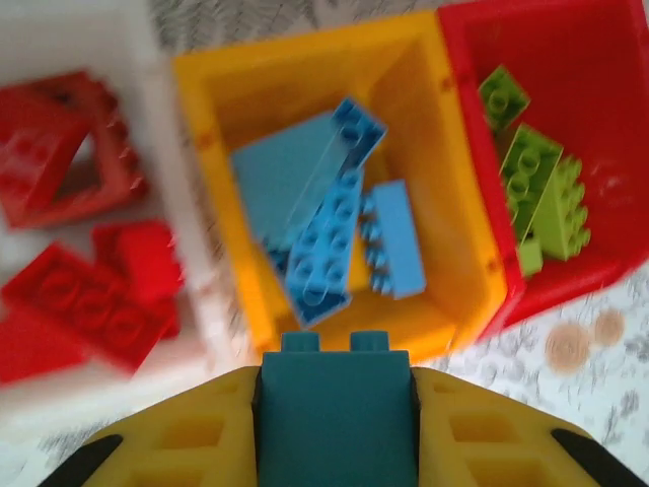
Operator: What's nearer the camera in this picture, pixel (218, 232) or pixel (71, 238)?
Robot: Pixel (218, 232)
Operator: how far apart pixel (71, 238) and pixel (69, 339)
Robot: Around 6.8 centimeters
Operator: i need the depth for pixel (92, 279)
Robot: Around 17.9 centimeters
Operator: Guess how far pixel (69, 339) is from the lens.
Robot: Around 16.8 centimeters
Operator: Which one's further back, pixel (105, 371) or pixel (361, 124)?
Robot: Pixel (361, 124)
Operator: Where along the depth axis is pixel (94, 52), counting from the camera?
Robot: Around 17.3 centimeters
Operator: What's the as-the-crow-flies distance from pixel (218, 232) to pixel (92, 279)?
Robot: Around 6.9 centimeters
